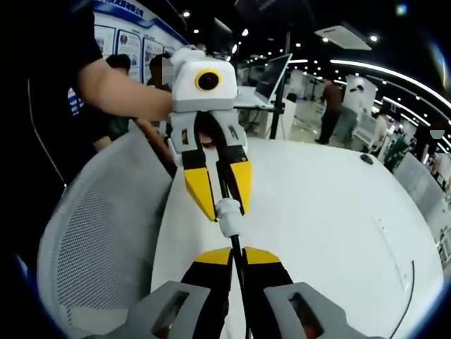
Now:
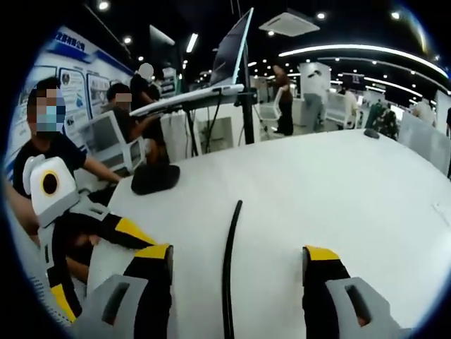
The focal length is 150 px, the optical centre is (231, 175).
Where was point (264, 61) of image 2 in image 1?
[315, 62]
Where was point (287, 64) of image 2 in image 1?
[336, 71]
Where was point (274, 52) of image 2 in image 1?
[326, 57]
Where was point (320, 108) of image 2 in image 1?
[353, 123]
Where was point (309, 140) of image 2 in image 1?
[306, 148]
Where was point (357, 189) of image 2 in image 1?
[311, 178]
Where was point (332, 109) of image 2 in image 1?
[362, 129]
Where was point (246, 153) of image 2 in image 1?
[265, 146]
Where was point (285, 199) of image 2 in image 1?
[271, 168]
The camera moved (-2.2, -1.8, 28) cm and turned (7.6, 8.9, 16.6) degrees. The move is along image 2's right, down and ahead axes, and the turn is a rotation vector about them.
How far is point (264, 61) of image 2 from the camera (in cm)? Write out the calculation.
Match in image 1: (315, 62)
Lens distortion: too large to triangulate
Depth by eye ≈ 398.7 cm
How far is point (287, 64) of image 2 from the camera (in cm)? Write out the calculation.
Match in image 1: (336, 71)
Lens distortion: too large to triangulate
Depth by eye ≈ 386.9 cm
